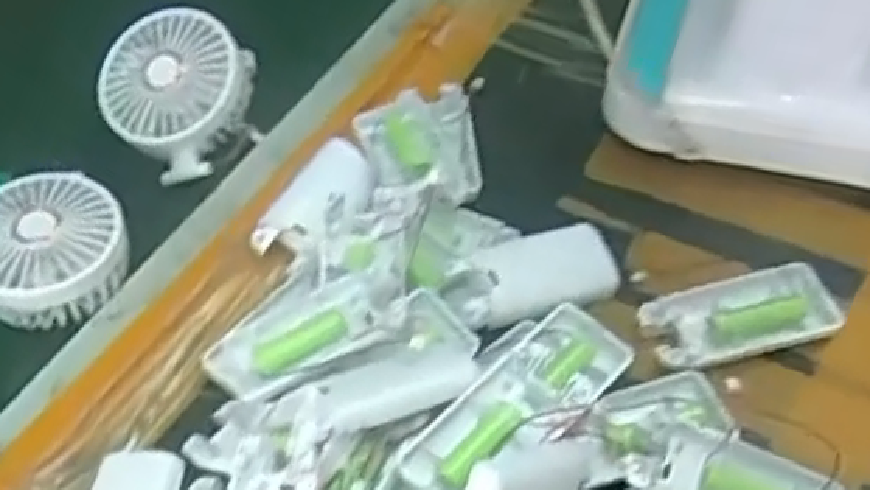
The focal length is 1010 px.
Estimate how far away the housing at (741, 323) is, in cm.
52.6
